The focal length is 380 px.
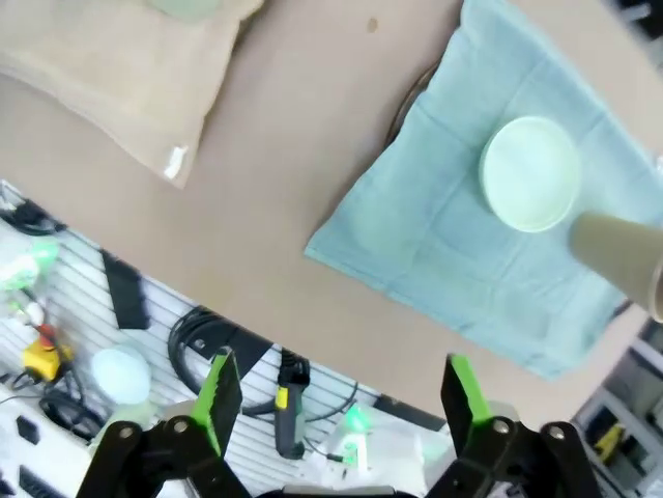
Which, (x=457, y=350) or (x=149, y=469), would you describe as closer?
(x=149, y=469)

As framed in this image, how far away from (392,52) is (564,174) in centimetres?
21.4

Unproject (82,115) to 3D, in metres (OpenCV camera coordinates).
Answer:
(-0.278, -0.156, 0.324)

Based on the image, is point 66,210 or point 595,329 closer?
point 66,210

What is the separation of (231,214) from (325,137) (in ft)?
0.406

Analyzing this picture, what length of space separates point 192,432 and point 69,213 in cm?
40.0

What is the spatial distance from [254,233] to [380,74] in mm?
207

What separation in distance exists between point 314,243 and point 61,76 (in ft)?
1.131

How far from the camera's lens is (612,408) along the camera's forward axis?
4.838 feet

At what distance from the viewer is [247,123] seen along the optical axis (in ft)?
1.140

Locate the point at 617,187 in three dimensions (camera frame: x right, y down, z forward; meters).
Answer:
(0.358, -0.090, 0.379)

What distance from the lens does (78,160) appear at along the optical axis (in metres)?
0.344

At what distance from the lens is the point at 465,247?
392mm

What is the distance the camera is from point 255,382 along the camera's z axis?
24.02 inches

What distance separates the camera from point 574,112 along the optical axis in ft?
1.122

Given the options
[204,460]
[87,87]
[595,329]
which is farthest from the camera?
[595,329]

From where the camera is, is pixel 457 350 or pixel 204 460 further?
pixel 457 350

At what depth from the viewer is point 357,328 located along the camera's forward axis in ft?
1.401

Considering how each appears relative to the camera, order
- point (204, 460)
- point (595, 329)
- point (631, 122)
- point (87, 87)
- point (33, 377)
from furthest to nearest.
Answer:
point (33, 377), point (595, 329), point (631, 122), point (87, 87), point (204, 460)

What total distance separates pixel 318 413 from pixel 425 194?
17.99 inches

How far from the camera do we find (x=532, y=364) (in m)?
0.459

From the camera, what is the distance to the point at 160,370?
596 millimetres

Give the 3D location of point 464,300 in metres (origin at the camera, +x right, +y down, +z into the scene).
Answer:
(0.145, 0.048, 0.408)
